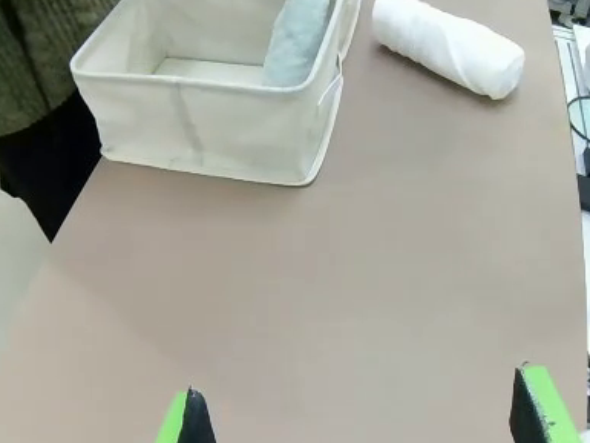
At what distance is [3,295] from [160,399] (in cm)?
135.0

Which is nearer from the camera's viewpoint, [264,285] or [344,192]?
[264,285]

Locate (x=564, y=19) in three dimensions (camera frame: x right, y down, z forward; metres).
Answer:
(1.353, -1.027, 2.443)

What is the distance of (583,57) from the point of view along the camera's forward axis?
3.356ft

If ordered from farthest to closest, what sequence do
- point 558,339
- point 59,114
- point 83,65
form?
point 59,114 > point 83,65 > point 558,339

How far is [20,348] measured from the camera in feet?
1.71

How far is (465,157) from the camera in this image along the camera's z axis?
659mm

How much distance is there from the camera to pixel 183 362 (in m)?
0.51

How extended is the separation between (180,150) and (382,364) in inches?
13.04

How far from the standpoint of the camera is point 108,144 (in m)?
0.66

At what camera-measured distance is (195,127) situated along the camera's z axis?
596 mm

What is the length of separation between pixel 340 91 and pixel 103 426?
50.6cm

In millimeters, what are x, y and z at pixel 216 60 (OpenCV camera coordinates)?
(-114, -234, 780)

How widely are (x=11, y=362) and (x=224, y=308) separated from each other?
0.767ft

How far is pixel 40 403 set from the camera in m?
0.49

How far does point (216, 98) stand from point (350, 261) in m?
0.22

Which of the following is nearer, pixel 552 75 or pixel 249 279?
pixel 249 279

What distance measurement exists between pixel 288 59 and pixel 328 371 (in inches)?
13.48

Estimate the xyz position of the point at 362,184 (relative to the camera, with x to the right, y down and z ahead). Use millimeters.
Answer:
(78, -43, 638)

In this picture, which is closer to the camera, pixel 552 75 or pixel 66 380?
pixel 66 380

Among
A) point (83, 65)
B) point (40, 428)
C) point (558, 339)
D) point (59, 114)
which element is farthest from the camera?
point (59, 114)

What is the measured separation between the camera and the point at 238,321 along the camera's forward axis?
538mm

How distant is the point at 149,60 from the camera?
0.75 m
